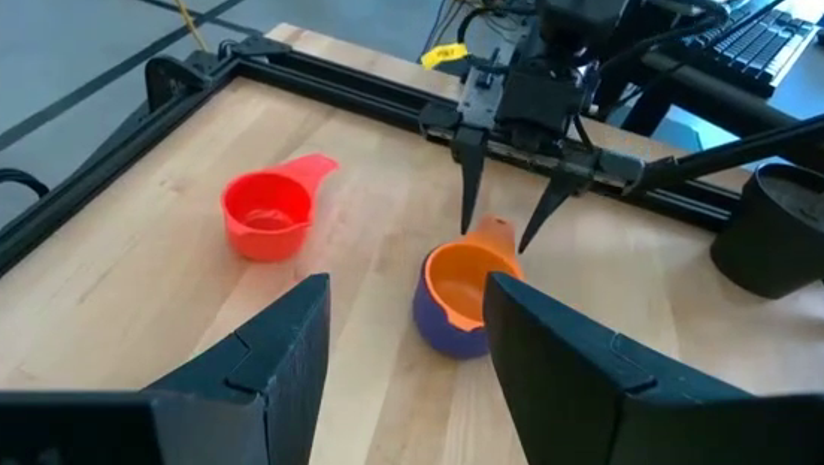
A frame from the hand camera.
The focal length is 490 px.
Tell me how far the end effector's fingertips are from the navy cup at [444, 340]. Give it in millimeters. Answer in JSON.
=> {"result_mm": 258}
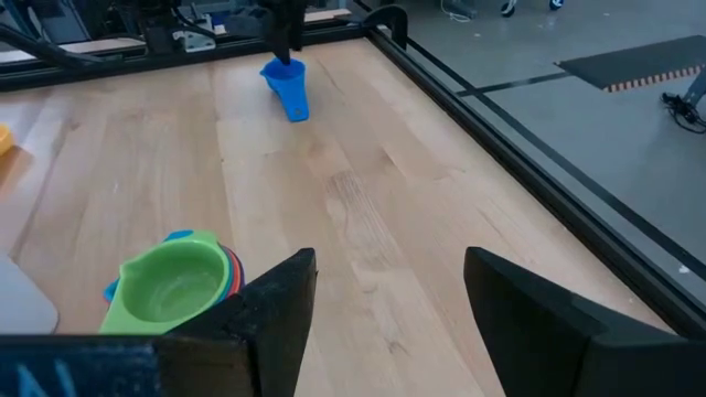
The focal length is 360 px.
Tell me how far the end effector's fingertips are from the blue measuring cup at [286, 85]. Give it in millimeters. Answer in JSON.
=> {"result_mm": 433}
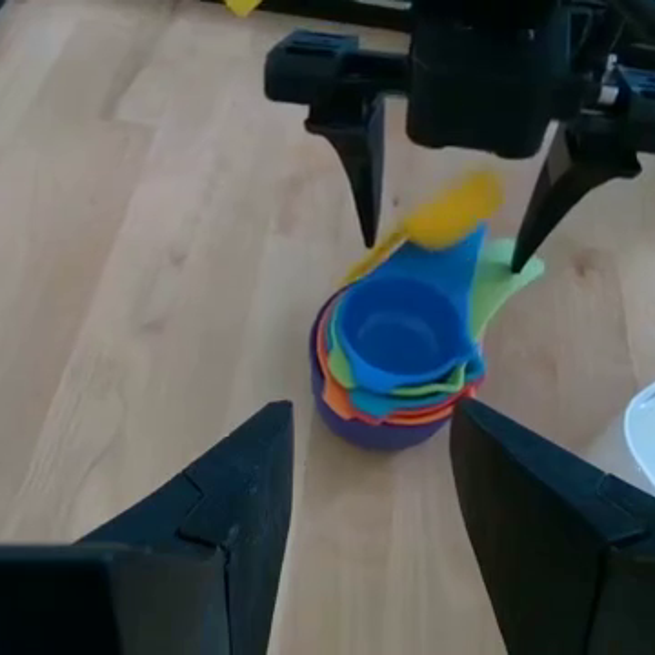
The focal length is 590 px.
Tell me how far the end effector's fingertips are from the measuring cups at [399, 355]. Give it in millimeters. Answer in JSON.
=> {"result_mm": 173}
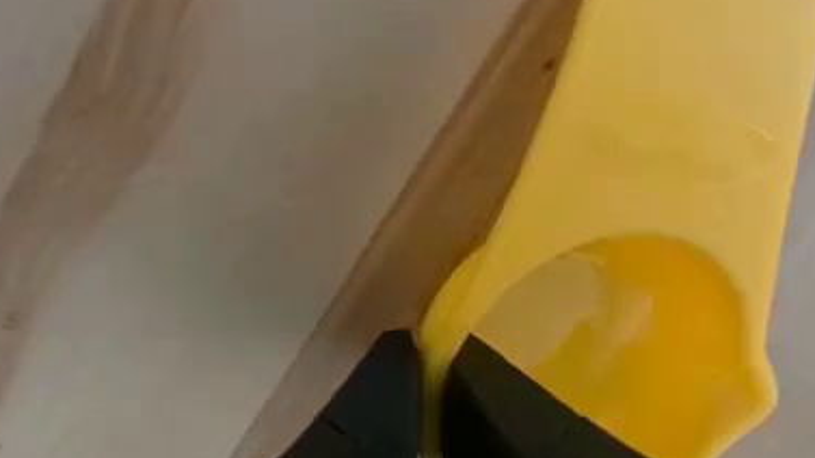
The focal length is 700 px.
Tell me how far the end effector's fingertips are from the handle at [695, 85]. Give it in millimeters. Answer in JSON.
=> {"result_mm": 55}
